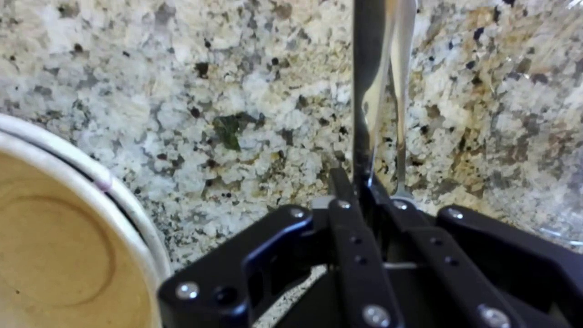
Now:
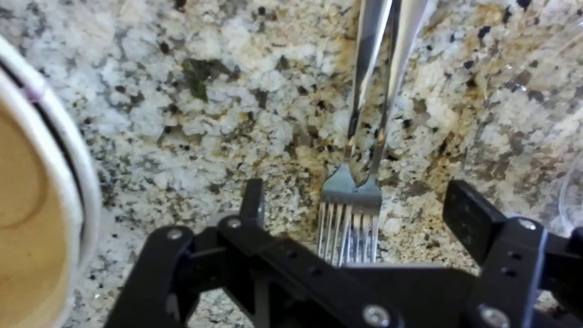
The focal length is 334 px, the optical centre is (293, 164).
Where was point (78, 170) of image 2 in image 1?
[151, 241]
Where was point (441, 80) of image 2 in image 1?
[448, 84]
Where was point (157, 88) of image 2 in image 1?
[194, 148]
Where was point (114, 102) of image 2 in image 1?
[158, 169]
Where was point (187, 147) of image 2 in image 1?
[229, 194]
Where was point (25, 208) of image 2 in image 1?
[98, 280]
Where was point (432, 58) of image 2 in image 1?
[435, 67]
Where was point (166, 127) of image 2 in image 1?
[207, 181]
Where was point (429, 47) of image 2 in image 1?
[431, 58]
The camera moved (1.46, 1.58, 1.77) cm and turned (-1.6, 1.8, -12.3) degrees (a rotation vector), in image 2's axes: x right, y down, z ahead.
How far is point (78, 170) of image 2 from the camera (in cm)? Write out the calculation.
In image 1: (151, 241)
Lens distortion: small
Without the rotation = (151, 241) rotated by (1.6, -1.8, 12.3) degrees = (127, 199)
Disparity in x = 127 − 78 = 49 px
Pixels from centre = 127 − 293 = -166 px
Depth = (focal length × move right − pixels from centre × move ahead) / disparity = (334 × 1.46 − (-166) × 1.77) / 49 = (487.64 − (-293.82)) / 49 = 781.46 / 49 = 15.9 cm
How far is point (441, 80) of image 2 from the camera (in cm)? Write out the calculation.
In image 1: (448, 84)
Lens distortion: small
Without the rotation = (448, 84) rotated by (1.6, -1.8, 12.3) degrees = (451, 109)
Disparity in y = 109 − 80 = 29 px
Pixels from centre = 109 − 164 = -55 px
Depth = (focal length × move down − pixels from centre × move ahead) / disparity = (334 × 1.58 − (-55) × 1.77) / 29 = (527.72 − (-97.35)) / 29 = 625.07 / 29 = 21.6 cm
